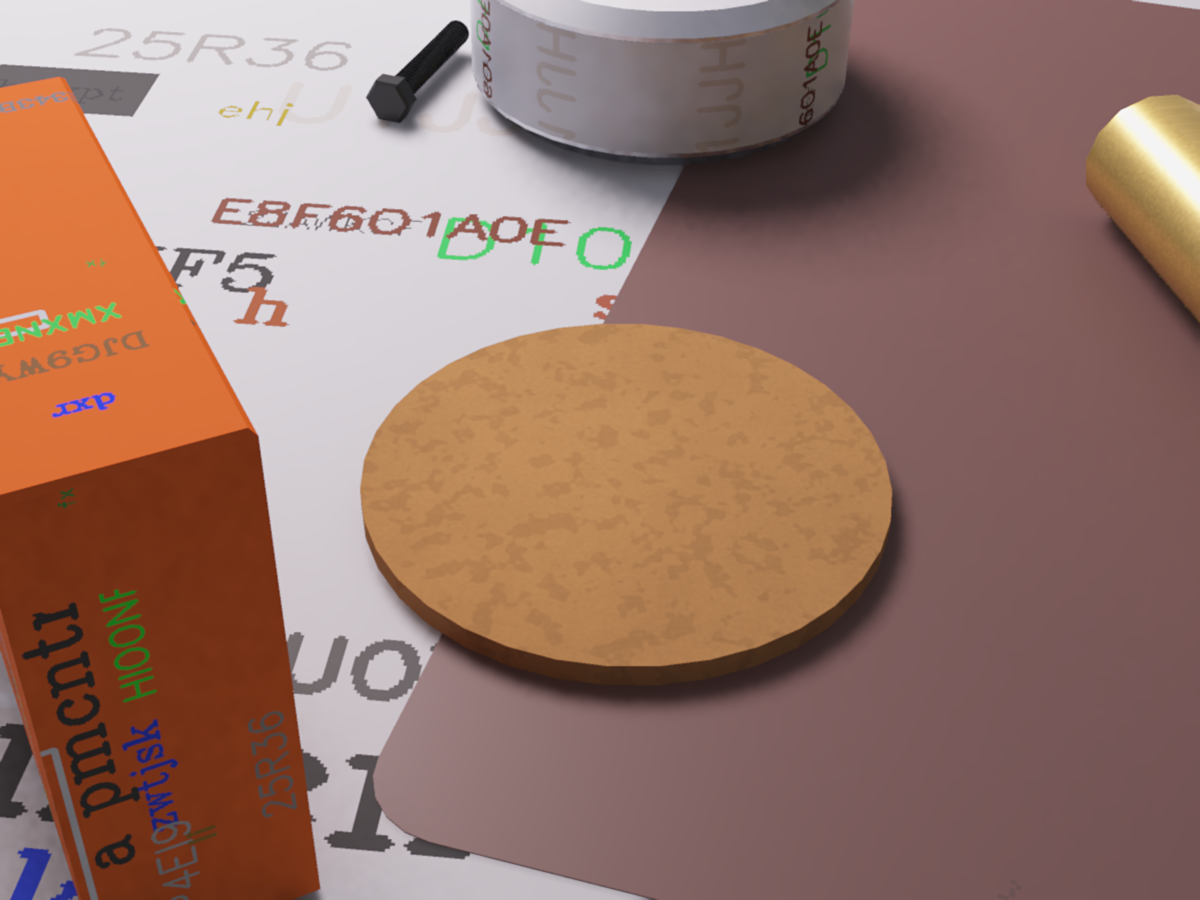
### what depth is the point at (47, 613) at
(Unit: mm)
The distance from the camera to the point at (47, 613) comes out to 179 mm.

### Tell me which of the coaster at (625, 504) and the point at (531, 56) sits nearer to the lens.
Of the point at (531, 56) and the coaster at (625, 504), the one nearer the lens is the coaster at (625, 504).

### Quick one: depth of the bolt at (415, 74) (mm)?
From where the picture was taken, the bolt at (415, 74) is about 389 mm away.

